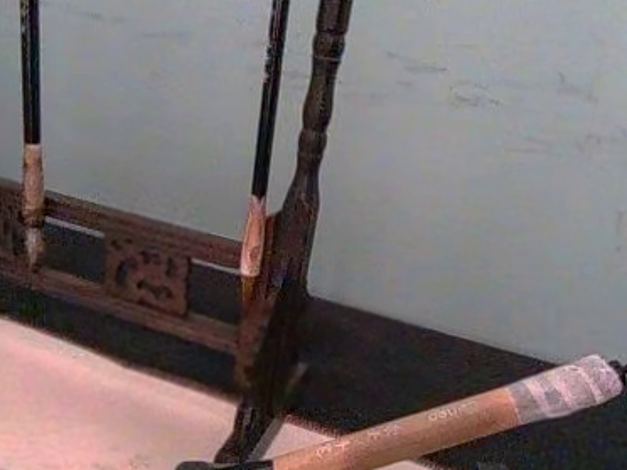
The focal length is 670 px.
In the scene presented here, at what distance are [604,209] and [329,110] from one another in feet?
0.761

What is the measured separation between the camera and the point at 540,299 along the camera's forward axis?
1.500 ft

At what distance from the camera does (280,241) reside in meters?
0.301

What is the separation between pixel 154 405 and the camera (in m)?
0.361

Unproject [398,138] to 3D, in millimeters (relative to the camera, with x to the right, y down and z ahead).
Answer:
(58, -65, 456)

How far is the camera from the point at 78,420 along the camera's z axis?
34.2 cm

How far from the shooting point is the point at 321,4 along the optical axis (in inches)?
10.54

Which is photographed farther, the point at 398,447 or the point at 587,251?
the point at 587,251

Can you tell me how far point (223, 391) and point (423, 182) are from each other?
197mm

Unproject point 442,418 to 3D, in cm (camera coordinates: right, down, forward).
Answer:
(4.1, 5.9, 21.0)

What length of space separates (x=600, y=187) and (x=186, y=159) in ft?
0.975

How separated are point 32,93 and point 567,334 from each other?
367mm

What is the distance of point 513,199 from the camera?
1.451ft

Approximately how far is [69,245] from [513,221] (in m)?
0.345

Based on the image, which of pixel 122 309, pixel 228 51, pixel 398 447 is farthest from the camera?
pixel 228 51

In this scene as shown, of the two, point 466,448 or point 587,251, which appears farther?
point 587,251

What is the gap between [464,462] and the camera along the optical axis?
0.351m

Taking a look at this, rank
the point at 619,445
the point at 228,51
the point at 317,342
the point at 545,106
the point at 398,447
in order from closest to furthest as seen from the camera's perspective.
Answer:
the point at 398,447 → the point at 619,445 → the point at 545,106 → the point at 317,342 → the point at 228,51

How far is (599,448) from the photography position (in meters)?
0.375

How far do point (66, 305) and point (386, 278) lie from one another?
0.226 meters

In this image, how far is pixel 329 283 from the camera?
20.01 inches

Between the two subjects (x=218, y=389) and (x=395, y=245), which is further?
(x=395, y=245)

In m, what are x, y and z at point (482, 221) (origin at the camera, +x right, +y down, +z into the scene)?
(0.115, -0.009, 0.454)
